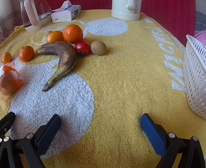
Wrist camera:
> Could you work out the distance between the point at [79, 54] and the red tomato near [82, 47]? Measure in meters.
~0.014 m
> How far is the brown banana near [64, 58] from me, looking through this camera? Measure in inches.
Its depth is about 5.6 in.
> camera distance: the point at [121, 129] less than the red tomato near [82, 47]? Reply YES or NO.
YES
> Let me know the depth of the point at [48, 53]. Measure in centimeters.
Roughly 17.2 cm from the viewpoint.
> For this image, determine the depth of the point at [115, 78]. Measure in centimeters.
14.5 cm.
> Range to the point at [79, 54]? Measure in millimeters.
165 mm.
